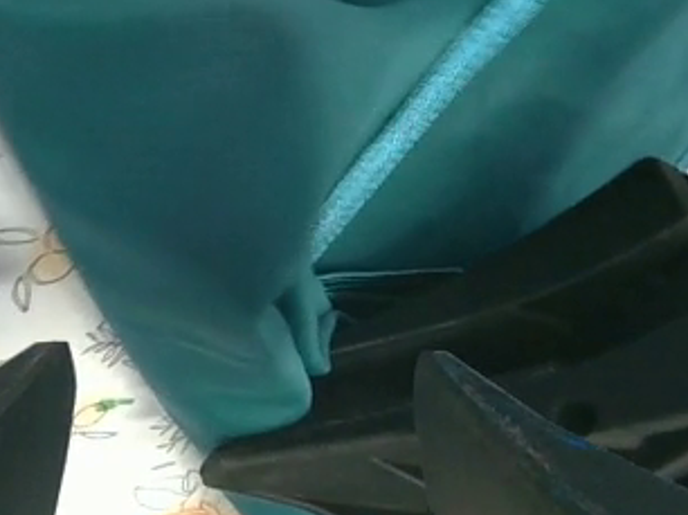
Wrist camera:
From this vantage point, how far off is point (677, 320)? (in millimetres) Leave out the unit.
195

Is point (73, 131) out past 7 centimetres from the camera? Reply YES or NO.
YES

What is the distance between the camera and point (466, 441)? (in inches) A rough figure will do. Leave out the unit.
5

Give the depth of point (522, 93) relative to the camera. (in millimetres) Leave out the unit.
213

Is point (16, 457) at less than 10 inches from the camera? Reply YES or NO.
YES

